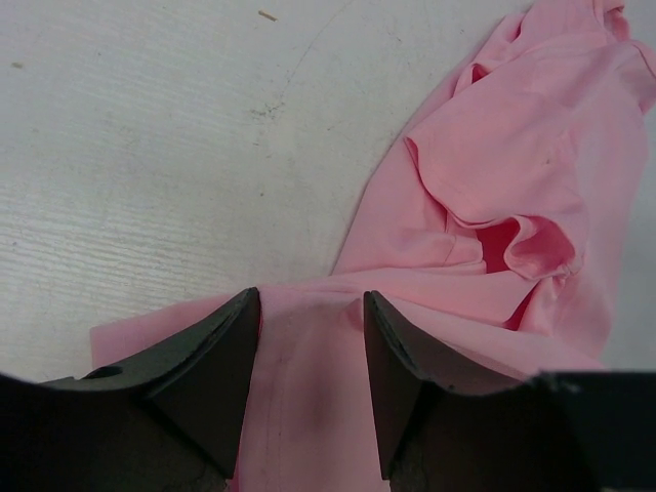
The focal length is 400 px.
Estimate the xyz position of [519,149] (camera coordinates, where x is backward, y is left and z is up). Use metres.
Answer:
(-0.254, -0.122, 0.064)

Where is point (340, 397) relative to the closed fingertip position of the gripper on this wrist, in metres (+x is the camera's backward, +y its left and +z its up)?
(-0.027, -0.012, -0.047)

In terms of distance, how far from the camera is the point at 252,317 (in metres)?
0.14

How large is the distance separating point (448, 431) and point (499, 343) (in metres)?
0.14

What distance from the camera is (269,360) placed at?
17.0 cm

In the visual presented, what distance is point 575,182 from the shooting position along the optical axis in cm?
25.3

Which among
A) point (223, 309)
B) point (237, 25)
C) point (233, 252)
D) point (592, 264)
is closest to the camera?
point (223, 309)

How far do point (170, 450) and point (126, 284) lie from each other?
4.67 inches

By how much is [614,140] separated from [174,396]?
0.38 meters

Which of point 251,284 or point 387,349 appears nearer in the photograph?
point 387,349

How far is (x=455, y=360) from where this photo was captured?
83 mm

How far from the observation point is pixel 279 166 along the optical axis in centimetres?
21.0

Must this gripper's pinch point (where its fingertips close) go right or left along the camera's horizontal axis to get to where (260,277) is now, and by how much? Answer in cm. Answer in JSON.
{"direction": "left", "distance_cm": 2.6}

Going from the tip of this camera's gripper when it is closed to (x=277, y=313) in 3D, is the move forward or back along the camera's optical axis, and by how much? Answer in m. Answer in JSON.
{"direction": "forward", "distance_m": 0.025}

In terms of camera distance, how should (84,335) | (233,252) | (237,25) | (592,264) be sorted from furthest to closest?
1. (592,264)
2. (237,25)
3. (233,252)
4. (84,335)

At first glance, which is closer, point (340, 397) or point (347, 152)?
point (340, 397)

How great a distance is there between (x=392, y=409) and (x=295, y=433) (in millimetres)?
96

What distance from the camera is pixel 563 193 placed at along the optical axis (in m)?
0.24

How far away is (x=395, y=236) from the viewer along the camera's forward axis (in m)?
0.22

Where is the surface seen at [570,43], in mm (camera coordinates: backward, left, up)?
(-318, -195, 165)

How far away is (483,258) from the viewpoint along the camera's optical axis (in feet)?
0.73

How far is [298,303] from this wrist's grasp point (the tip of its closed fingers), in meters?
0.03

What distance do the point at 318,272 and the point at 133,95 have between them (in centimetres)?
12.0

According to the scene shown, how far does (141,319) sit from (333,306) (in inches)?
3.21

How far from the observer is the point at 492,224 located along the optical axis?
8.59 inches

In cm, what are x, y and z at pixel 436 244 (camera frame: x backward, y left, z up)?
(-22.0, -6.0, 0.3)
